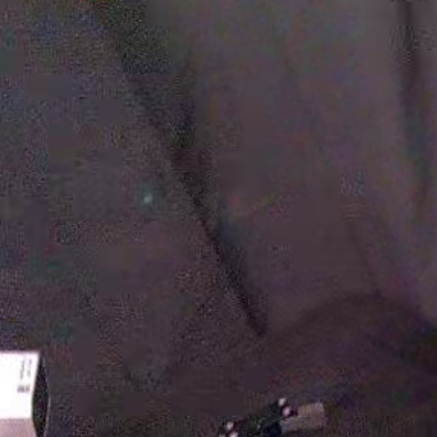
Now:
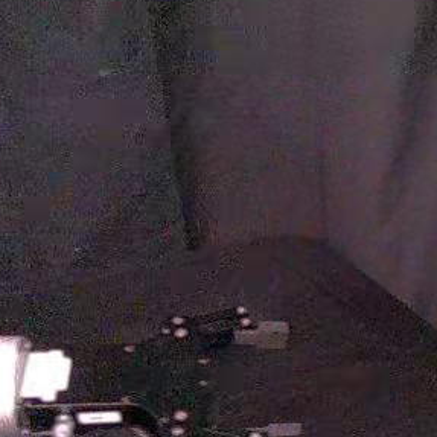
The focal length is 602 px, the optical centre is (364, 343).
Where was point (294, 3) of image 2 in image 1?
[284, 98]
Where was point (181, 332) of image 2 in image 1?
[234, 436]
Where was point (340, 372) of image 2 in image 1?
[401, 420]
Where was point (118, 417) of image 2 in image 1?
out of view
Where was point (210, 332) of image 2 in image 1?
[258, 429]
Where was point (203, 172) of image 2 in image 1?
[249, 265]
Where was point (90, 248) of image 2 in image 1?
[174, 358]
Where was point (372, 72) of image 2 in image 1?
[371, 131]
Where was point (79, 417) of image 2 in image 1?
out of view
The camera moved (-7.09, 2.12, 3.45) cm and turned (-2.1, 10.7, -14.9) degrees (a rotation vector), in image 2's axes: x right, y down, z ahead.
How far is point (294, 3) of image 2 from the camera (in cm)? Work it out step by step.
In image 1: (284, 98)
Lens distortion: small
Corrected for the turn = (284, 98) rotated by (2.1, -10.7, 14.9) degrees = (238, 35)
Parallax in x = 238 - 294 = -56 px
Pixels from centre = 238 - 364 = -126 px
Depth = (focal length * move right - pixels from centre * move ahead) / parallax = (602 * (-7.09) - (-126) * 3.45) / (-56) = (-4268.18 - (-434.7)) / (-56) = -3833.48 / (-56) = 68.5 cm
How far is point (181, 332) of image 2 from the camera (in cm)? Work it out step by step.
In image 1: (234, 436)
Lens distortion: small
Corrected for the turn = (234, 436) rotated by (2.1, -10.7, 14.9) degrees = (94, 365)
Parallax in x = 94 - 181 = -87 px
Pixels from centre = 94 - 364 = -270 px
Depth = (focal length * move right - pixels from centre * move ahead) / parallax = (602 * (-7.09) - (-270) * 3.45) / (-87) = (-4268.18 - (-931.5)) / (-87) = -3336.68 / (-87) = 38.4 cm
